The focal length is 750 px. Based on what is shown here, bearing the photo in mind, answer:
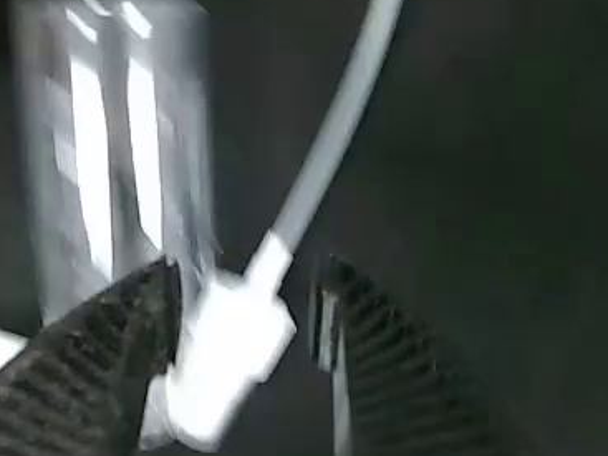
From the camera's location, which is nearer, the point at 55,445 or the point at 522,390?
the point at 55,445

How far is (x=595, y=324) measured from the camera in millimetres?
244

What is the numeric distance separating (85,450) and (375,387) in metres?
0.04

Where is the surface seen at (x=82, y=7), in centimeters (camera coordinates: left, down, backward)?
(5.6, -5.6, -18.4)

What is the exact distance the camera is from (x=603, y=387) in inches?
9.83

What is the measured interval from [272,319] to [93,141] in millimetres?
73

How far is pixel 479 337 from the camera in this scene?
23.8 centimetres

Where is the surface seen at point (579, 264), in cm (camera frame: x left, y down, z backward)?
(-8.3, 1.1, -23.9)

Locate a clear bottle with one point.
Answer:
[118,138]

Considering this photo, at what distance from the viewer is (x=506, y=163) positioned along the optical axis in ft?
0.74

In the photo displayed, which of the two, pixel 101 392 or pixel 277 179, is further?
pixel 277 179

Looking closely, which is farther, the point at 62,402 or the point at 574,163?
the point at 574,163

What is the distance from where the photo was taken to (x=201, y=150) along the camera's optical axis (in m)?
0.20

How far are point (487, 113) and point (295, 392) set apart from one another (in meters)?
0.10

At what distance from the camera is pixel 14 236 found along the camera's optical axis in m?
0.20

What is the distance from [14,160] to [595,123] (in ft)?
0.55

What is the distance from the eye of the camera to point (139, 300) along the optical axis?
12.0 centimetres

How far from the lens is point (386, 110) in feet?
0.71
